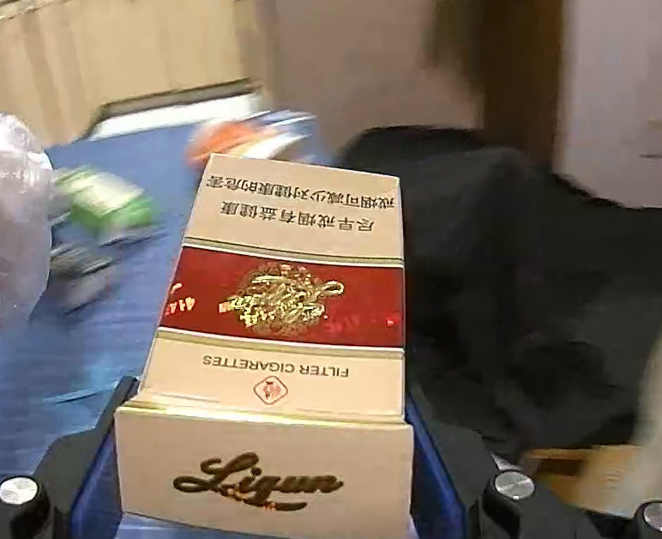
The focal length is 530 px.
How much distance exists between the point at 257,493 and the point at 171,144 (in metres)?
0.557

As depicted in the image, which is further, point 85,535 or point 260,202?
point 260,202

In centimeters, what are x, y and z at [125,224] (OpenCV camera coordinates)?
(-16.3, -3.6, 39.5)

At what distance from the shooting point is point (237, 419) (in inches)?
3.58

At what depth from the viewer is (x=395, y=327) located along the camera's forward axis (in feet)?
0.363

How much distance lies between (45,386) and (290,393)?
9.49 inches

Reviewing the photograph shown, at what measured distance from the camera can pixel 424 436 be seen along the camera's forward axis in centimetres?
9.4

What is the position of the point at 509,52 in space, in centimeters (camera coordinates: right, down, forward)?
(40.8, -47.3, 104.8)

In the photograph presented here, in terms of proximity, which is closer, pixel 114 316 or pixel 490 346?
pixel 114 316

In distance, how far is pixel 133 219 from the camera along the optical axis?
15.60 inches

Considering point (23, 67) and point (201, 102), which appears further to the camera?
point (201, 102)

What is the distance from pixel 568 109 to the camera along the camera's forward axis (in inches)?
38.69

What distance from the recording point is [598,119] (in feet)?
3.312

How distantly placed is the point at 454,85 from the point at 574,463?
97.6cm

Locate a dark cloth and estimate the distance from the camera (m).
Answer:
[529, 293], 0.832 m

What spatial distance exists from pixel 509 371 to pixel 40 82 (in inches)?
69.62

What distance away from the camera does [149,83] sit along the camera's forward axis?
2.482 m

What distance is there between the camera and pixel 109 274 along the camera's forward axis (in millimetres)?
352
